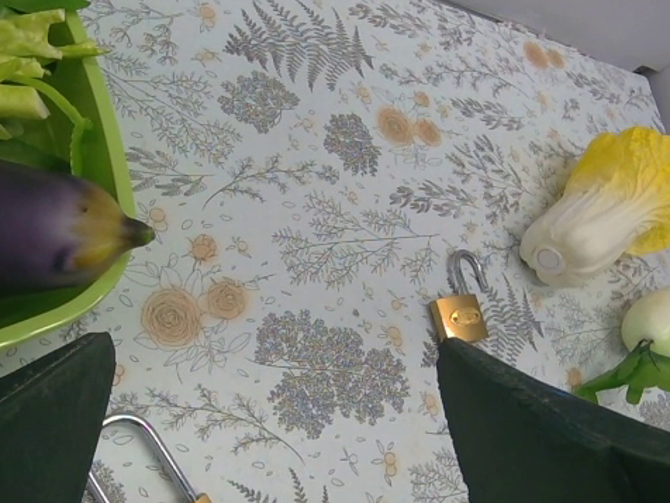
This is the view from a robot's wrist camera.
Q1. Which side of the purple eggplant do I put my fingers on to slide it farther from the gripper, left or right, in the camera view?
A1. right

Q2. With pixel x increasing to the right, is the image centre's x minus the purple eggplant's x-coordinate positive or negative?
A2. positive

